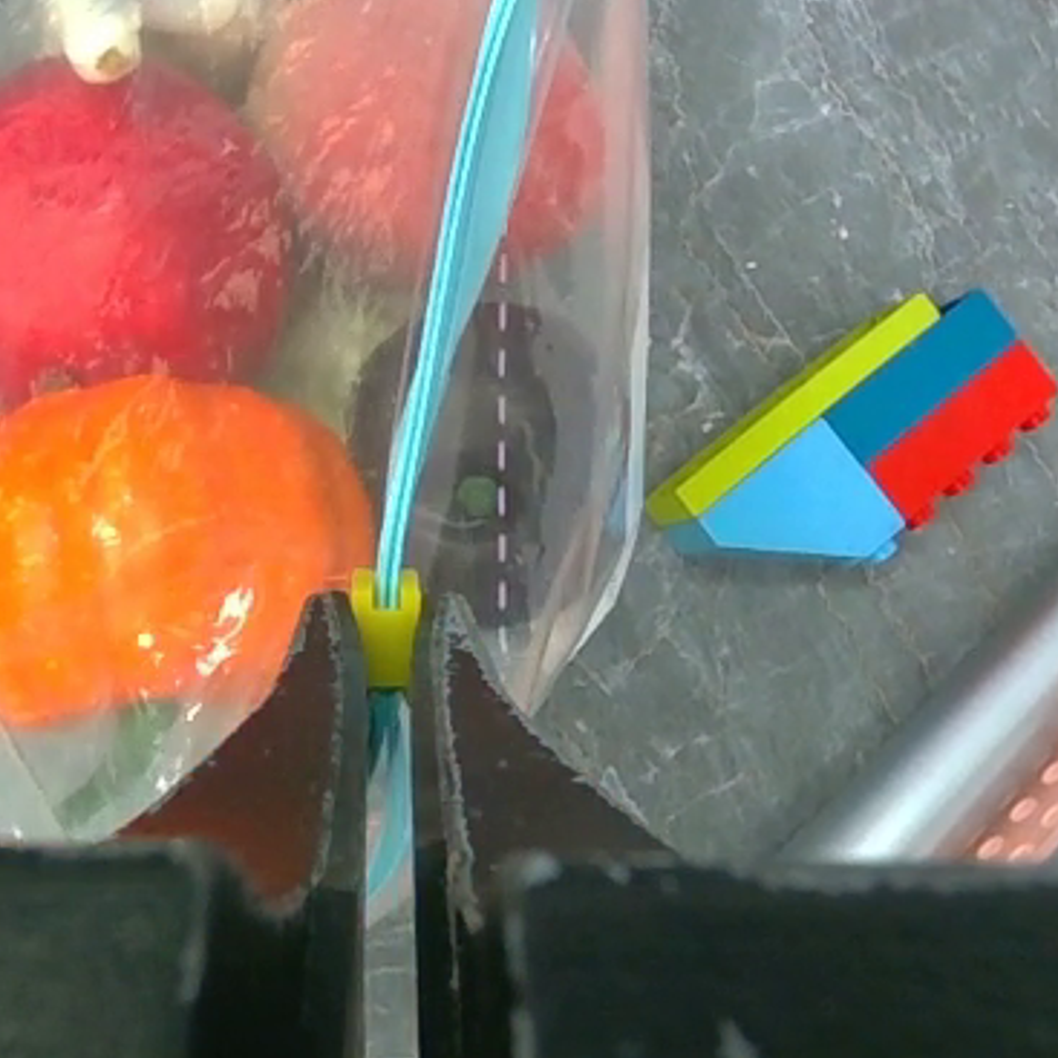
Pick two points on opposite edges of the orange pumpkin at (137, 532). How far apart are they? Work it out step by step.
Actual size ≈ 5.0 cm
Opposite edges: (124, 380), (152, 698)
Size in the image = √((152 − 124)² + (698 − 380)²) = 319 px
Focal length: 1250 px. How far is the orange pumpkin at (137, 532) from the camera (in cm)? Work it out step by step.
Distance from the camera = focal length × actual size / size in the image = 1250 × 5.0 / 319 = 19.6 cm
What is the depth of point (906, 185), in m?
0.394
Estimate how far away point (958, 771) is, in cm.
33.9
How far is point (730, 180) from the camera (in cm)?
38.6
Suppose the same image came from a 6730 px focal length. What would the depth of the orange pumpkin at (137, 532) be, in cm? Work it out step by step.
Distance from the camera = focal length × actual size / size in the image = 6730 × 5.0 / 319 = 105.5 cm
